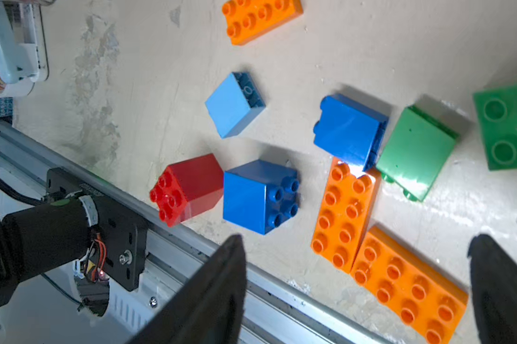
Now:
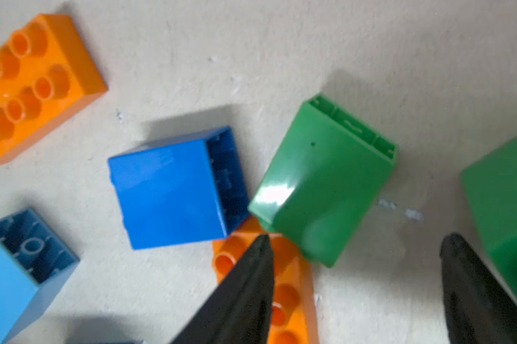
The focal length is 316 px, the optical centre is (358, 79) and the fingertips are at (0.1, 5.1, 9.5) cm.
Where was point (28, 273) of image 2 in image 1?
[246, 100]
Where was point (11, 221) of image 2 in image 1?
[240, 74]
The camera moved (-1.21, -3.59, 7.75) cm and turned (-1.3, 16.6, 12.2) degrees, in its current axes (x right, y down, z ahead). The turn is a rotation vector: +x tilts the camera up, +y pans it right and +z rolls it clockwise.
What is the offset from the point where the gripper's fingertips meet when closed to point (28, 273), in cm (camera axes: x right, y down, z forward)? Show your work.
In image 1: (246, 100)
Lens distortion: small
Corrected for the turn = (246, 100) rotated by (1.3, -16.6, -12.2) degrees = (137, 133)
Disparity in y = 133 − 273 = -140 px
Pixels from centre = 133 − 79 = 54 px
Depth = (focal length × move down − pixels from centre × move ahead) ÷ disparity = (316 × (-3.59) − 54 × 7.75) ÷ (-140) = (-1134.44 − 418.5) ÷ (-140) = -1552.94 ÷ (-140) = 11.1 cm
Right of the camera ≈ -11.6 cm
Down from the camera ≈ 6.4 cm
Offset = (right, down, depth) − fingertips = (-11.6, 6.4, 11.1) − (0.1, 5.1, 9.5) = (-11.7, 1.3, 1.6) cm
Would the fingertips close on that exact spot? no
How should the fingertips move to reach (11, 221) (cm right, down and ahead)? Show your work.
In image 1: (240, 74)
Lens distortion: small, but non-square pixels can throw off triangulation
Estimated depth ≈ 12.9 cm
Right of the camera ≈ -14.2 cm
Down from the camera ≈ 5.5 cm
Offset = (right, down, depth) − fingertips = (-14.2, 5.5, 12.9) − (0.1, 5.1, 9.5) = (-14.3, 0.4, 3.4) cm
Would the fingertips close on that exact spot? no
